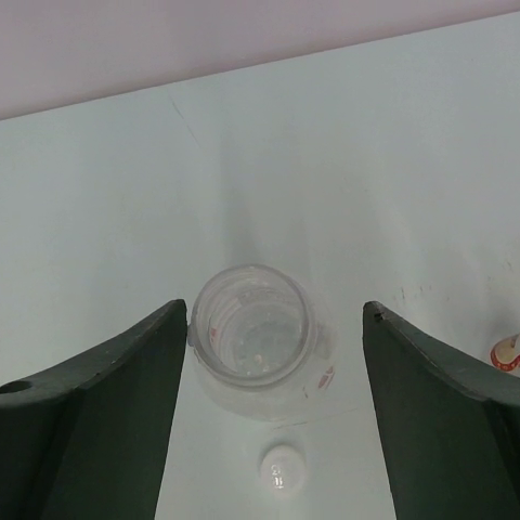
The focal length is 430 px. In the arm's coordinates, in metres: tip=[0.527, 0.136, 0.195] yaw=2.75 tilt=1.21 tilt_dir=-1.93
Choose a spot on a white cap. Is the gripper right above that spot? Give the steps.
White cap: at (282, 469)
Where the gripper would land: (296, 359)
Gap right in the picture ≈ -0.012 m
Gap up in the picture ≈ -0.076 m
Picture right, in the arm's axes = (cos(yaw), sin(yaw)) = (cos(2.75), sin(2.75)) = (-0.924, 0.382)
Picture up, in the arm's axes = (-sin(yaw), cos(yaw)) = (-0.382, -0.924)
Move = gap right × picture right + gap up × picture up = -0.012 × (-0.924, 0.382) + (-0.076) × (-0.382, -0.924) = (0.040, 0.066) m
New position = tip + move = (0.527, 0.136) + (0.040, 0.066) = (0.567, 0.202) m
Distance to move = √(0.040² + 0.066²) = 0.077 m
Lined up (within 0.02 m)? 0.077 ≥ 0.02, so no
